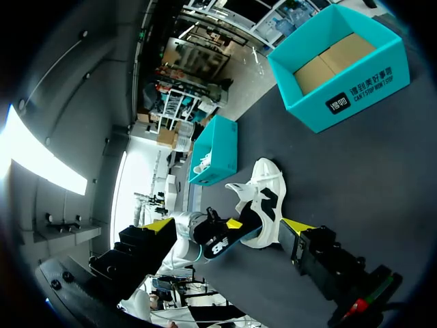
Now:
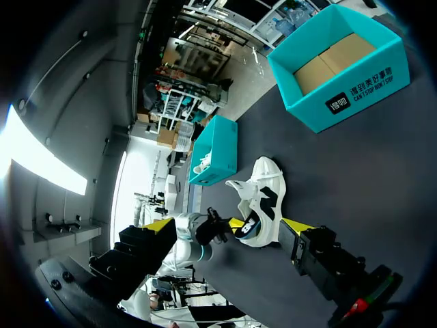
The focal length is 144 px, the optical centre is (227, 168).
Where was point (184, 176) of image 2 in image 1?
[184, 176]
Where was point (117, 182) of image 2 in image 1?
[117, 182]
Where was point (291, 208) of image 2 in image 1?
[291, 209]
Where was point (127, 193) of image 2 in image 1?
[127, 193]
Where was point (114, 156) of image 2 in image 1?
[114, 156]
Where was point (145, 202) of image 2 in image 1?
[145, 202]
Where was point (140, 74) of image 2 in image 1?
[140, 74]
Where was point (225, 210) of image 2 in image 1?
[225, 210]
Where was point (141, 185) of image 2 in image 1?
[141, 185]
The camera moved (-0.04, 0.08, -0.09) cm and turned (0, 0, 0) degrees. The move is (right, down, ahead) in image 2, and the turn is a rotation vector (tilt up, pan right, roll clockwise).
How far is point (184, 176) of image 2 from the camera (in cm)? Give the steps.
Same point in image 1: (184, 176)
Lens distortion: small
Without the rotation = (184, 176) rotated by (0, 0, 0) degrees = (184, 176)
Shift in x = 184 - 184 = 0 px, too small to triangulate
Depth ~ 181.6 cm
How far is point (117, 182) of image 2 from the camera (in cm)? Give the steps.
Same point in image 1: (117, 182)
Lens distortion: too large to triangulate
Depth ~ 375.4 cm
